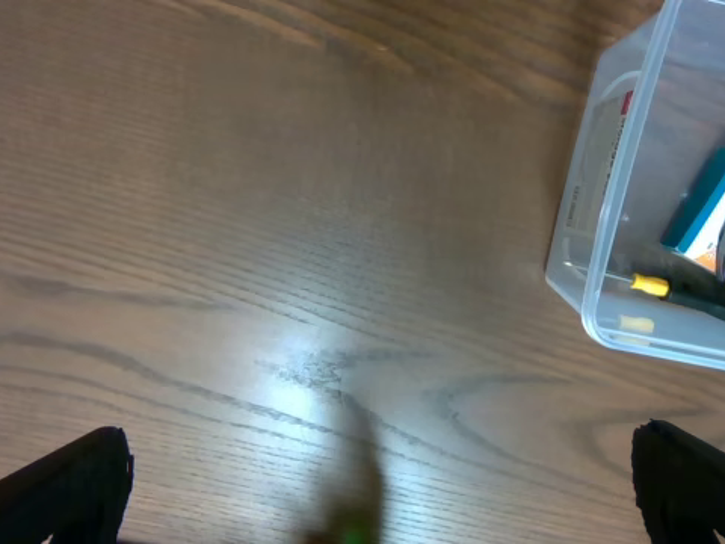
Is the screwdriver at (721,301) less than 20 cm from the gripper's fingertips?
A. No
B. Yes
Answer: A. No
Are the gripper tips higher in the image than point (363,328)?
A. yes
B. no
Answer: B. no
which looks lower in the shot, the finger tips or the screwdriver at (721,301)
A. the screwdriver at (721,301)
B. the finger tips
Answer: B. the finger tips
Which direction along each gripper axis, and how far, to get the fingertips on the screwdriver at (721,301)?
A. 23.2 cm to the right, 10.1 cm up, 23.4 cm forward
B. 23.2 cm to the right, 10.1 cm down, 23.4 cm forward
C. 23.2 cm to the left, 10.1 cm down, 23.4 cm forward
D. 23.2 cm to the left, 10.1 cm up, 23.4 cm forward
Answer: B. 23.2 cm to the right, 10.1 cm down, 23.4 cm forward
